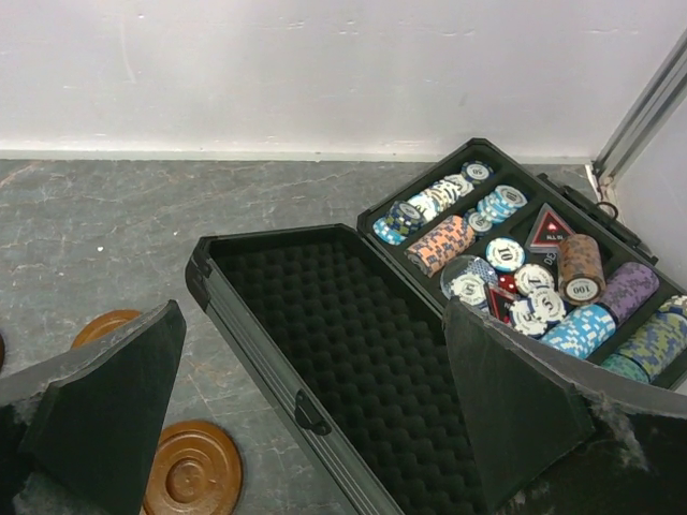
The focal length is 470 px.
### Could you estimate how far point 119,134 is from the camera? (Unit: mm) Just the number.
643

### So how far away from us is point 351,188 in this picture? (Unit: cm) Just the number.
62.0

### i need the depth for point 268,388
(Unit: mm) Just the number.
326

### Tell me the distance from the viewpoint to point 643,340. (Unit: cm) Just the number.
44.8

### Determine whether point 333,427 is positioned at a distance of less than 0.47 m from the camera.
Yes.

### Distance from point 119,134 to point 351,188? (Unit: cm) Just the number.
34.1

